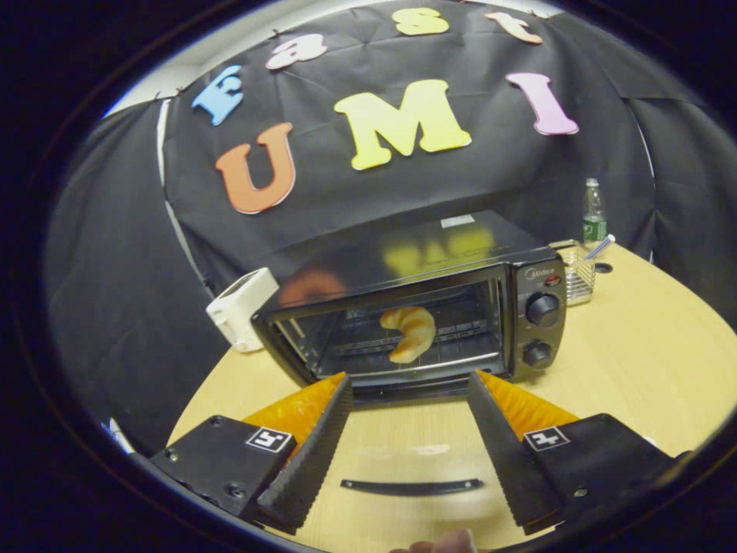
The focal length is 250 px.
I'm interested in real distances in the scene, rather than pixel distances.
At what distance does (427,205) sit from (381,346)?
0.481 m

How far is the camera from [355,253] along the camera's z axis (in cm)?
38.4

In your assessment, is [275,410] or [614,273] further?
[614,273]

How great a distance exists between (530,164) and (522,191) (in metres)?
0.106

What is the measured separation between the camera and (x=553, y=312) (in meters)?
0.197

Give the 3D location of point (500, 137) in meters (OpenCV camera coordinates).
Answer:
(0.360, -0.469, 0.530)

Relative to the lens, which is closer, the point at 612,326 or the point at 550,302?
the point at 550,302

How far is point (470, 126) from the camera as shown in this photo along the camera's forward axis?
0.543 meters

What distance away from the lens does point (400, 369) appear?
0.310m

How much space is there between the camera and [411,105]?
1.824 ft

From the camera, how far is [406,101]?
553mm

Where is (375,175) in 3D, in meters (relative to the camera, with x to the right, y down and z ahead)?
(0.012, -0.329, 0.652)

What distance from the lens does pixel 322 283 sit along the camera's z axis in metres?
0.297

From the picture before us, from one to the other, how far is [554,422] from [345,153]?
76.2 centimetres

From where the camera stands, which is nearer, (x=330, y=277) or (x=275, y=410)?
(x=275, y=410)

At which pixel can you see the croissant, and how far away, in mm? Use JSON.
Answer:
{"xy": [411, 331], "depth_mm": 351}

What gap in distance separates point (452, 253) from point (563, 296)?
13.5cm

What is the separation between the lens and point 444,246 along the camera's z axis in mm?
284

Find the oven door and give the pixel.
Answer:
[411,481]
